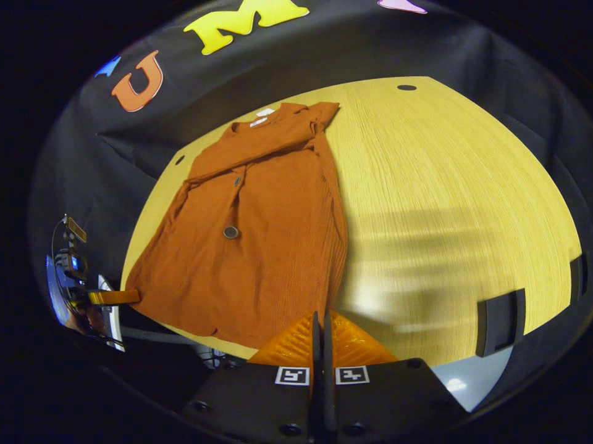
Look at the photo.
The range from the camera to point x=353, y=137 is 0.319 m.
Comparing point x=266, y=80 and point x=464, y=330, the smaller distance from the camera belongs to point x=464, y=330.
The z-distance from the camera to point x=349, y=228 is 0.229 m.
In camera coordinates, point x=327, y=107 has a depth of 0.382 m.
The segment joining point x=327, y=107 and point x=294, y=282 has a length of 0.420 m.
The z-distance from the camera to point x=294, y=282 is 0.197 m.
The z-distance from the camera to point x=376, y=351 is 0.078 m.
